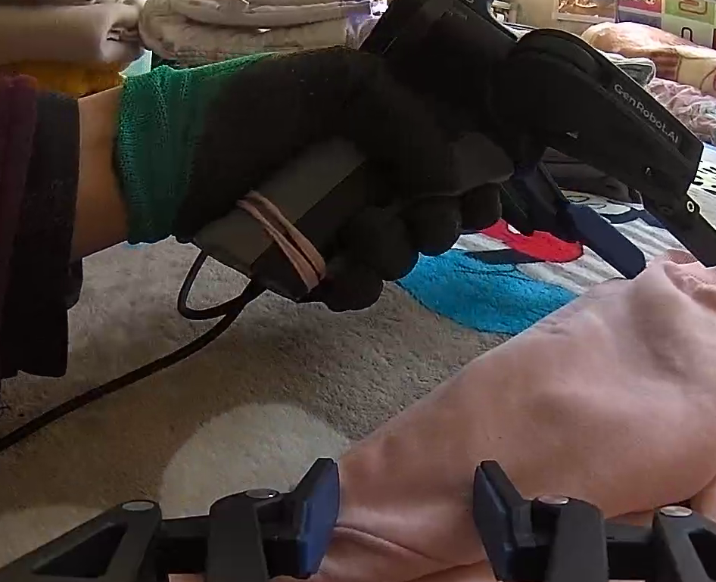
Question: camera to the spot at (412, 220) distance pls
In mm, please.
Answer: 203

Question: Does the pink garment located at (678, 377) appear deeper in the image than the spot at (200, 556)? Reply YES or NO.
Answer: YES.

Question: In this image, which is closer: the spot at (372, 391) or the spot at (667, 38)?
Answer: spot at (372, 391)

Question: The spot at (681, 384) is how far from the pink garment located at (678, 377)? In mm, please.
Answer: 4

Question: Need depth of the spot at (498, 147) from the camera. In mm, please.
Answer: 218

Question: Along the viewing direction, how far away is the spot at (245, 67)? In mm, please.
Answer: 191

